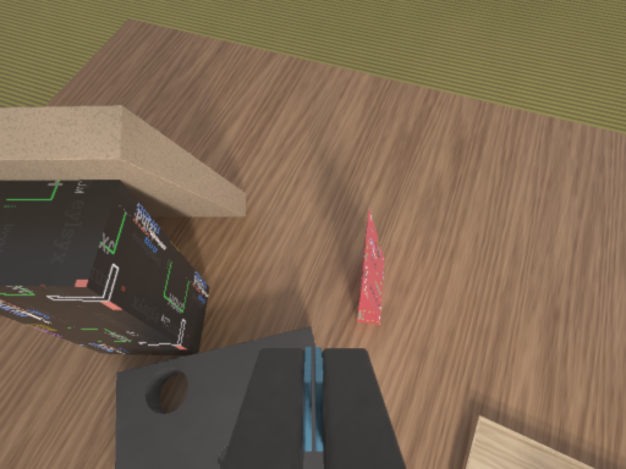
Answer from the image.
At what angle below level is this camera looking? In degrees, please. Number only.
62
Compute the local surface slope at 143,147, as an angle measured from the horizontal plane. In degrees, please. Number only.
90
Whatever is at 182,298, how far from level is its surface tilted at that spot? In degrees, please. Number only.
90
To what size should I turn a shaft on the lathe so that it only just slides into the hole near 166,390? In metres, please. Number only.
0.034
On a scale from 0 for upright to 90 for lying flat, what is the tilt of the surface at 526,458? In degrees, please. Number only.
90
